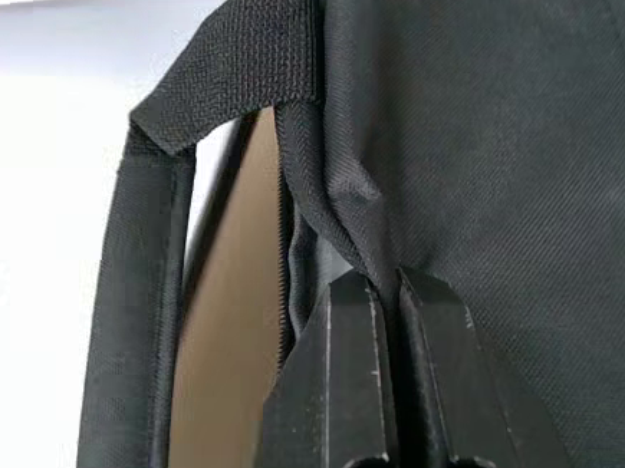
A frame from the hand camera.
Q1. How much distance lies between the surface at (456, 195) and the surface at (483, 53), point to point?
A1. roughly 1.6 inches

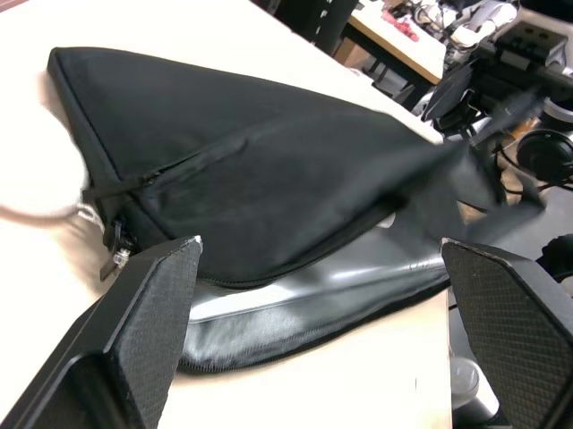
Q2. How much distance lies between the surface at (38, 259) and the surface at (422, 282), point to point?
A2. roughly 10.8 inches

